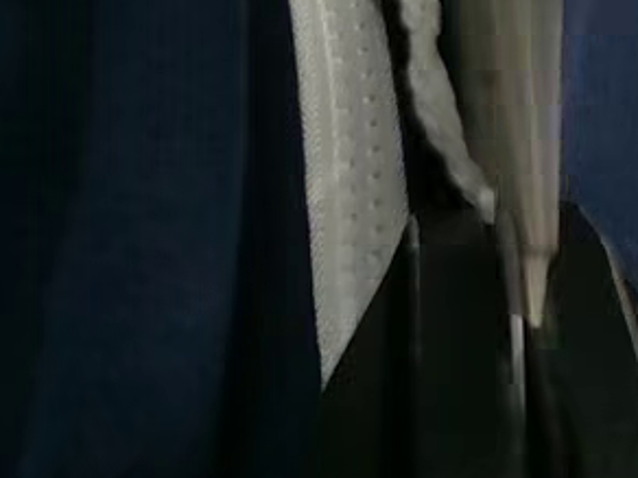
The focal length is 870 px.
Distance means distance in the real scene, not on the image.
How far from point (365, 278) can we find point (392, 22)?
28mm

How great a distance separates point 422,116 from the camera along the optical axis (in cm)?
8.9

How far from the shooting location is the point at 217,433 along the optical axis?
8.1 cm

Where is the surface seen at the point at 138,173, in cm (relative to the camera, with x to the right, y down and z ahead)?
(-1.7, -0.6, 8.4)

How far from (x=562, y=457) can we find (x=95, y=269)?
45 mm

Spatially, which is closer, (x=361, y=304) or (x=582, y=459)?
(x=582, y=459)

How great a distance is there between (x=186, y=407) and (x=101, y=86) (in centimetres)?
3.1

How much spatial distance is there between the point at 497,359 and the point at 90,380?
37 mm

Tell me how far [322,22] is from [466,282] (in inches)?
1.31

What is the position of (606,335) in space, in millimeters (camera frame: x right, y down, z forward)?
(23, 8, 67)

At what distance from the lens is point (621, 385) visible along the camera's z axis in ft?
0.209

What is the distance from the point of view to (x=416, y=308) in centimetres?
6.9

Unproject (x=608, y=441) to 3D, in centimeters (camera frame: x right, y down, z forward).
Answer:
(2.0, 1.4, 6.1)

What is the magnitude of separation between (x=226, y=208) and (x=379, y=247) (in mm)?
16

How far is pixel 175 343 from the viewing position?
82mm

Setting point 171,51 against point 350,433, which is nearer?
point 350,433

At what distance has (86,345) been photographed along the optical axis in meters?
0.081

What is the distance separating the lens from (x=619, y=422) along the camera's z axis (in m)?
0.062

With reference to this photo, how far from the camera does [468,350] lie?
6.6 cm

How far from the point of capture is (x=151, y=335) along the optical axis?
8.2cm

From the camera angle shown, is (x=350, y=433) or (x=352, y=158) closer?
(x=350, y=433)
